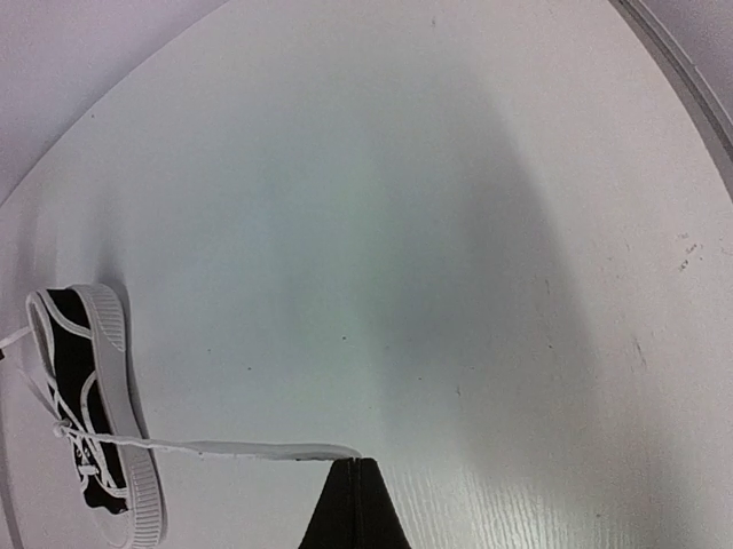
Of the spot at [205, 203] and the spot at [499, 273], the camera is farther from the spot at [205, 203].
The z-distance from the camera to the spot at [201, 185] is 0.309 metres.
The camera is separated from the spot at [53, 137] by 0.484 metres.
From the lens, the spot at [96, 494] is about 0.246 metres away.
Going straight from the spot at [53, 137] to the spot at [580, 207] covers 0.712 metres.
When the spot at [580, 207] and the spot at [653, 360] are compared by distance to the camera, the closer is the spot at [653, 360].
